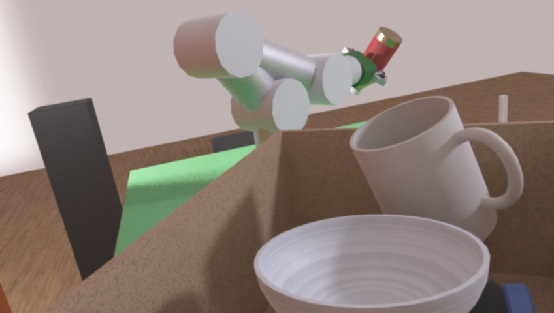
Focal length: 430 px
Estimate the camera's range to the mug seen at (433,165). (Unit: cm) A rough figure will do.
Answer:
33 centimetres
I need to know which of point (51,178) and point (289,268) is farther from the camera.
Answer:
point (51,178)
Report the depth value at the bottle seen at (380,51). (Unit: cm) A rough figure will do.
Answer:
95 centimetres
